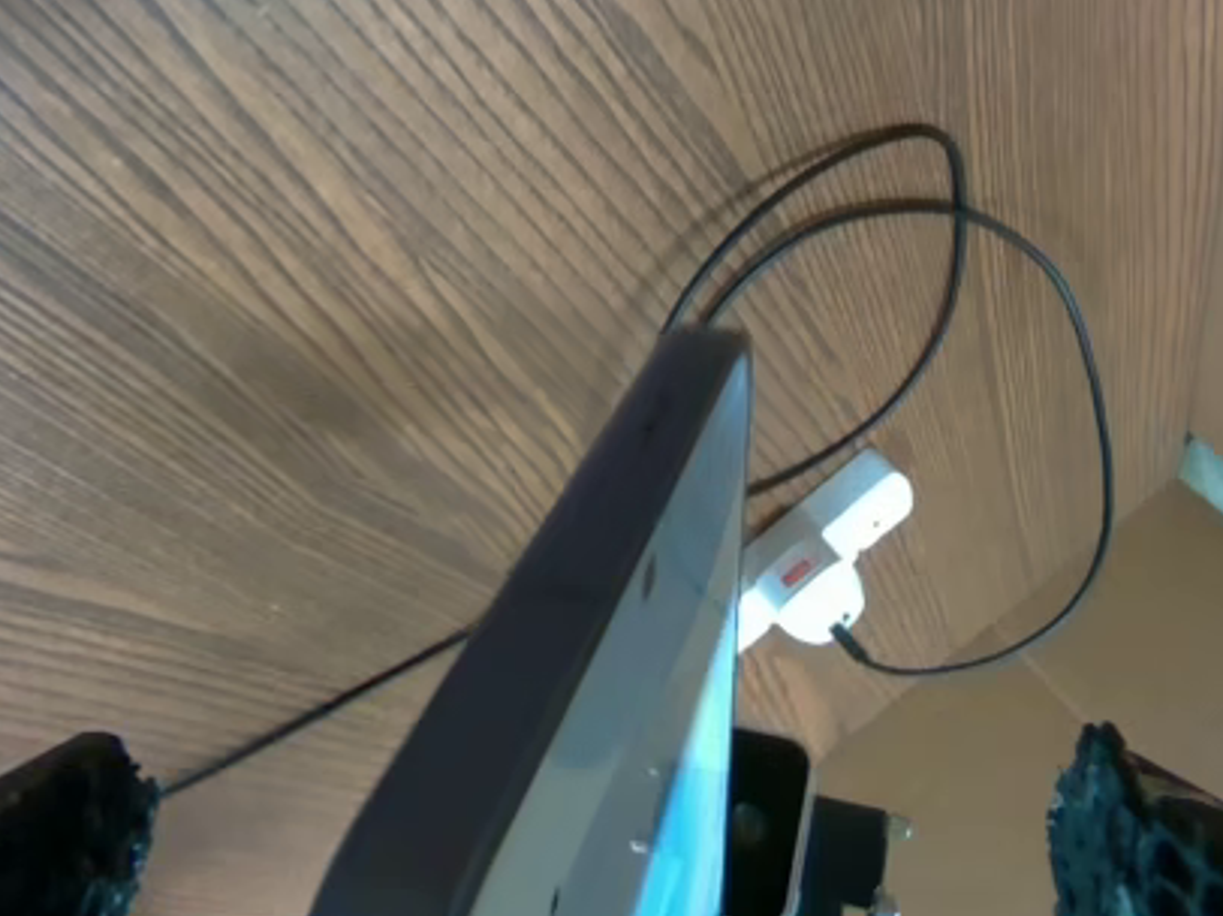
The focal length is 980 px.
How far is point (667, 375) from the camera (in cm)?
9.2
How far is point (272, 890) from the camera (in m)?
0.555
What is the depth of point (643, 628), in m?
0.080
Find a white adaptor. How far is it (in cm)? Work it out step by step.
Pixel: (802, 598)
Edge pixels: (782, 515), (861, 607)
Size in the image = sqrt((861 - 782)^2 + (607 - 515)^2) = 121 px
Actual size ≈ 6.7 cm
Distance = focal length * actual size / size in the image = 980 * 6.7 / 121 = 54.3 cm
